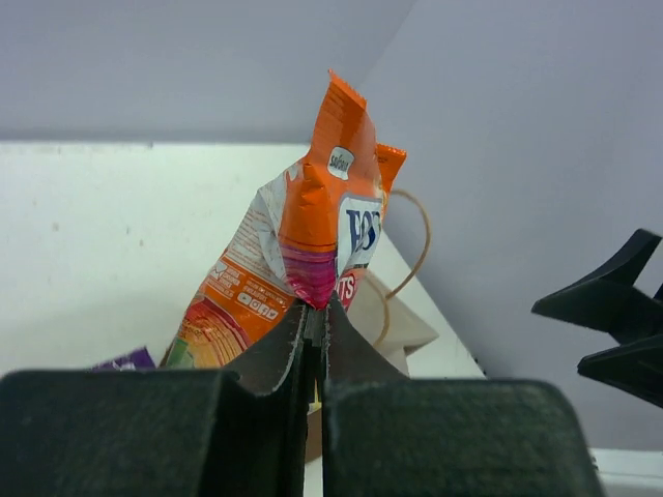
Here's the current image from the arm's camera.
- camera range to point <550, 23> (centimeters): 70.1
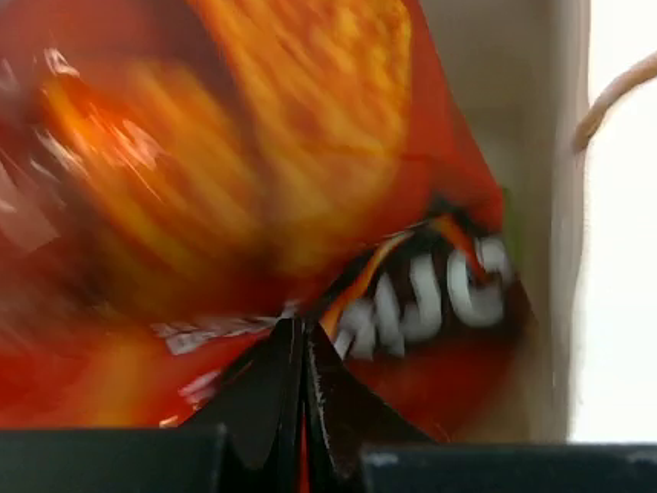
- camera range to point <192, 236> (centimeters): 11.6
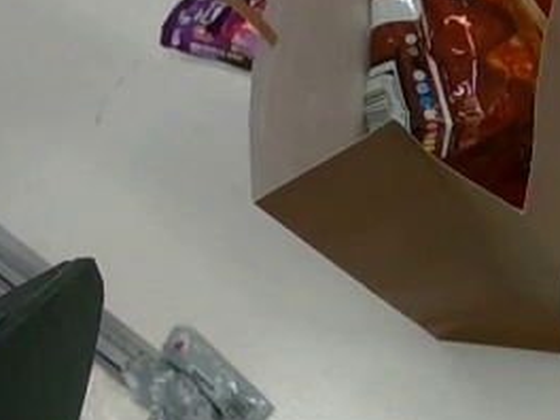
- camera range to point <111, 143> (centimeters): 66.8
